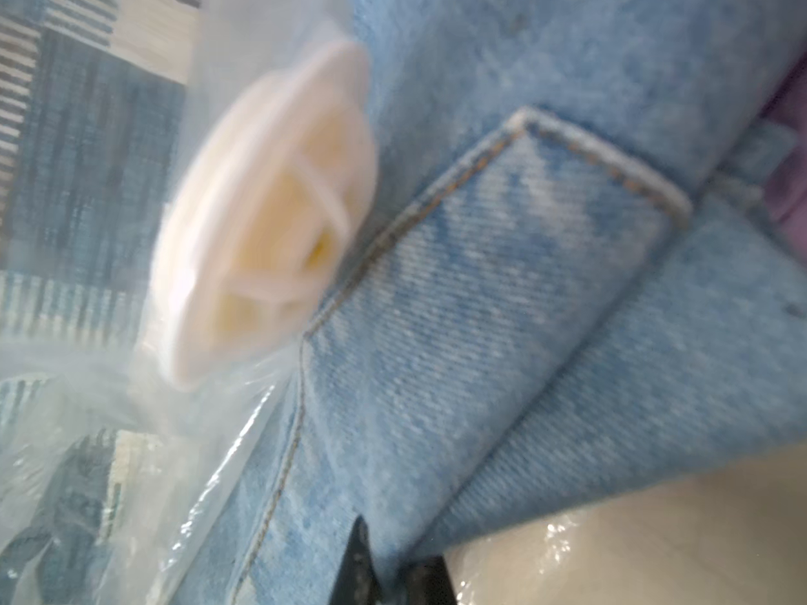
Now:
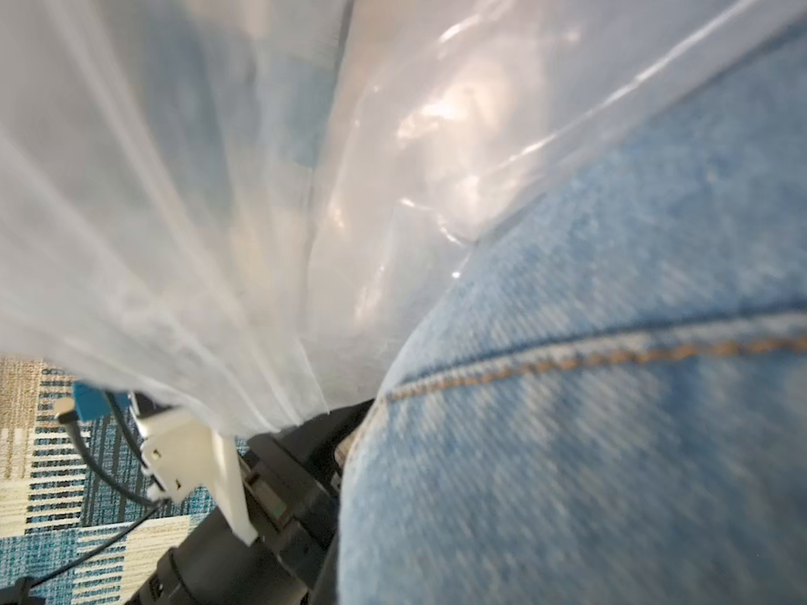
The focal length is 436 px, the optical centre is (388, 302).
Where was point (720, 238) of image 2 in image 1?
moved
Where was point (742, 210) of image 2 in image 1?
moved
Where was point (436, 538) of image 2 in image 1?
moved
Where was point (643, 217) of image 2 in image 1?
moved
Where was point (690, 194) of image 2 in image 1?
moved
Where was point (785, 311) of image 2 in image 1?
moved
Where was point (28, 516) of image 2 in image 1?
out of view
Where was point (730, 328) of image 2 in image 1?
moved
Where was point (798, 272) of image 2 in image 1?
moved
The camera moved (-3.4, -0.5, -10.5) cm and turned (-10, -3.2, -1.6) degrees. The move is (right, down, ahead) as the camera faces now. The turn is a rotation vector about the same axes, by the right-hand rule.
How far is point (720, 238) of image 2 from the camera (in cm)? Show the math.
Match in image 1: it moved, so can't triangulate
Estimated depth ≈ 5.0 cm
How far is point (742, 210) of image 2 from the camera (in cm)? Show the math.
Match in image 1: it moved, so can't triangulate
Estimated depth ≈ 4.9 cm
